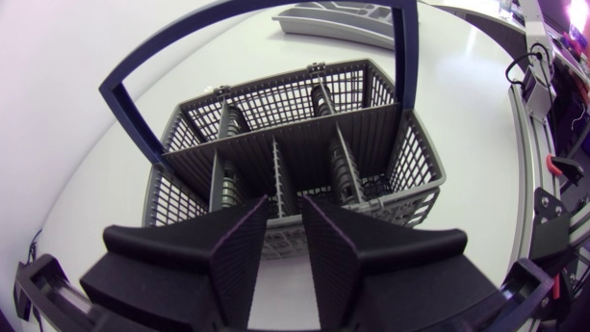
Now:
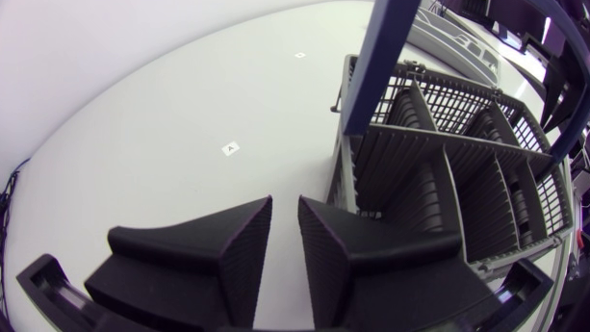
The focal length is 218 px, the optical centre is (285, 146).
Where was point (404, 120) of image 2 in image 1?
[222, 133]
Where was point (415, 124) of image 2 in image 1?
[224, 135]
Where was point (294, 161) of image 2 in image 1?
hidden
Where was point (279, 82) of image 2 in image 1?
hidden
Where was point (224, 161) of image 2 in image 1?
hidden
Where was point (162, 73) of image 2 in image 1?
[118, 136]
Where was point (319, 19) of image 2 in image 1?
[230, 45]
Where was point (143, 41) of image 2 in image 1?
[99, 113]
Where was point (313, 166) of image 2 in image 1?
hidden
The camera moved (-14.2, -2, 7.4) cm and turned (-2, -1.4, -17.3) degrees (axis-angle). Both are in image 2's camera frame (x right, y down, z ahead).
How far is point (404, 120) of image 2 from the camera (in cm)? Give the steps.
Same point in image 1: (222, 133)
Lens distortion: too large to triangulate
Depth ≈ 14.6 cm
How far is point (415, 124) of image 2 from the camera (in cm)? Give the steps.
Same point in image 1: (224, 135)
Lens distortion: too large to triangulate
Depth ≈ 13.7 cm
